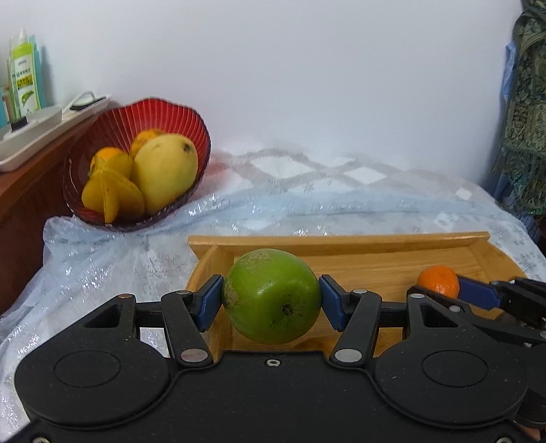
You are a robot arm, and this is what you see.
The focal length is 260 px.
- How far from the camera would you say the shiny cloth located at (x=98, y=248) is? Use a full sentence.
- Along the camera's viewing axis, the shiny cloth located at (x=98, y=248) is 9.6 inches out.
- Camera distance of the mango located at (x=165, y=172)? Tell me briefly.
- The mango located at (x=165, y=172) sits 10.4 inches from the camera.
- Checking: how far is the wooden tray located at (x=345, y=241) from my camera right now? Use a full sentence.
- From where the picture was taken, the wooden tray located at (x=345, y=241) is about 9.9 inches away.
